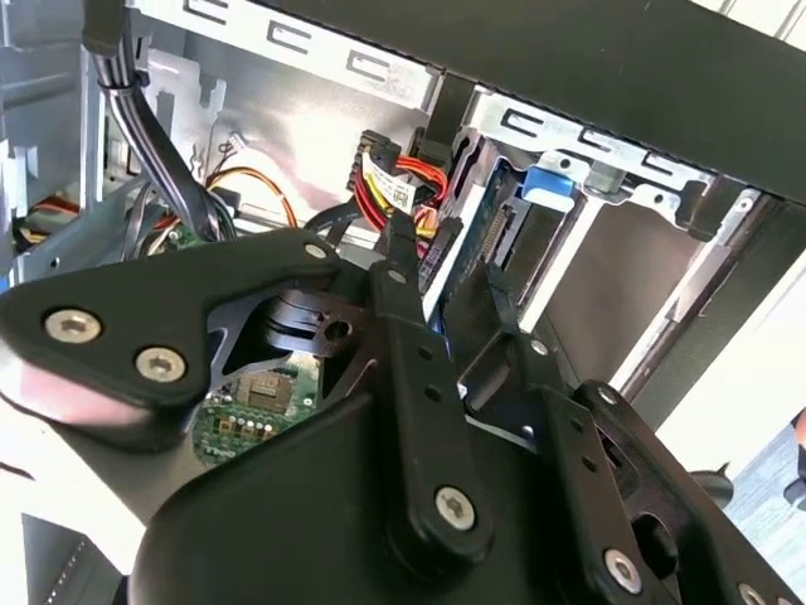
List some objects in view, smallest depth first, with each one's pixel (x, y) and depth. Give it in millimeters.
blue plastic latch: [540, 187], 162 mm
black cable bundle: [160, 160], 189 mm
orange wire: [423, 169], 211 mm
green circuit board: [252, 410], 403 mm

